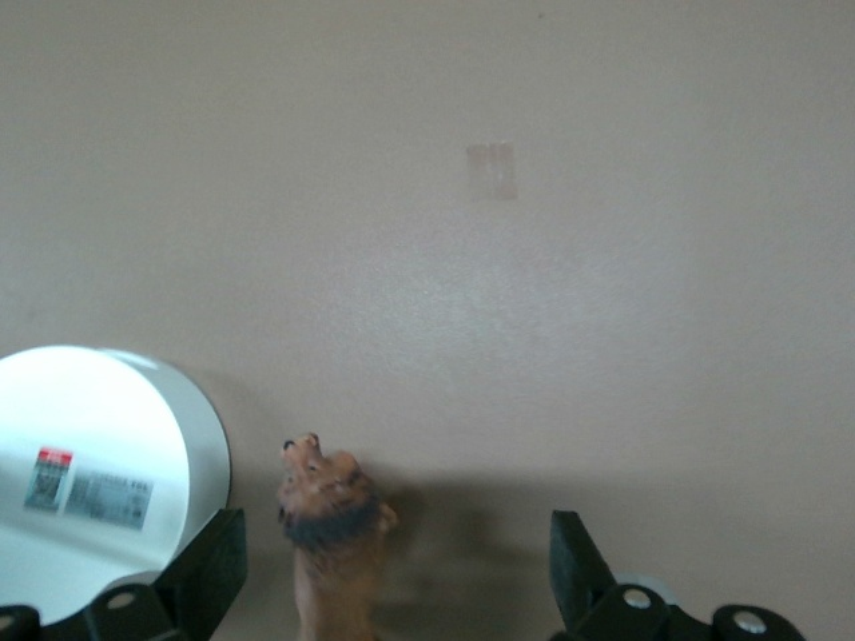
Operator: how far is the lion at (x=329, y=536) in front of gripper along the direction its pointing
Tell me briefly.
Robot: Around 8 mm forward.
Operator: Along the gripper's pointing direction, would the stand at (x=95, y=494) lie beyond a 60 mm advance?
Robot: No
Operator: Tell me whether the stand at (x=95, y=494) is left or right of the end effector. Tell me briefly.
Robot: That's left.
